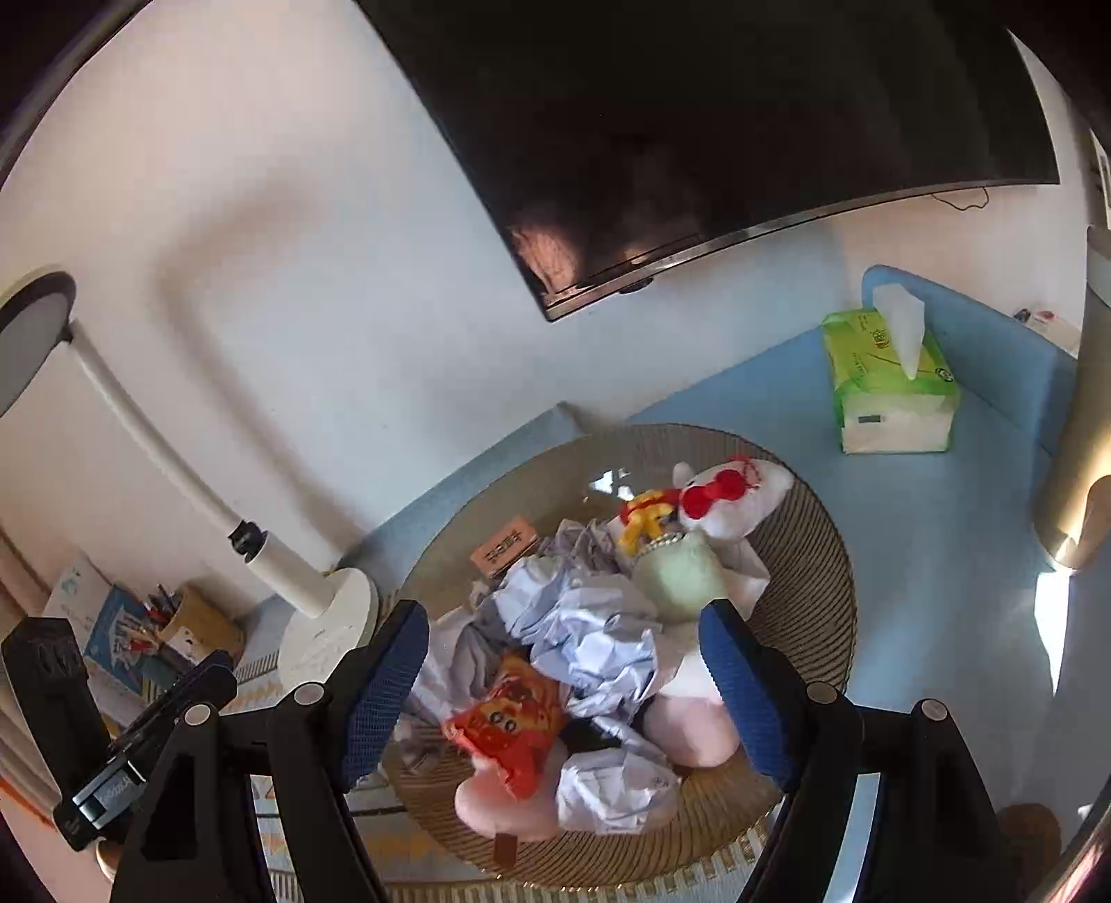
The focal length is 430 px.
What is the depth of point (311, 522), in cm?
42.4
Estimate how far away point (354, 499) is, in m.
0.42
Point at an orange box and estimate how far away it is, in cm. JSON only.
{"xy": [503, 546], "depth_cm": 25.9}
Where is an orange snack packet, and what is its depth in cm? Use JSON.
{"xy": [517, 723], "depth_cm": 17.4}
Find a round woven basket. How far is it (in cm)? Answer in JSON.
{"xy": [820, 542], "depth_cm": 17.0}
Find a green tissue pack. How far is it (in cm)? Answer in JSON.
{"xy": [888, 388], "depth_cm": 22.3}
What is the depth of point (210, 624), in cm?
41.8
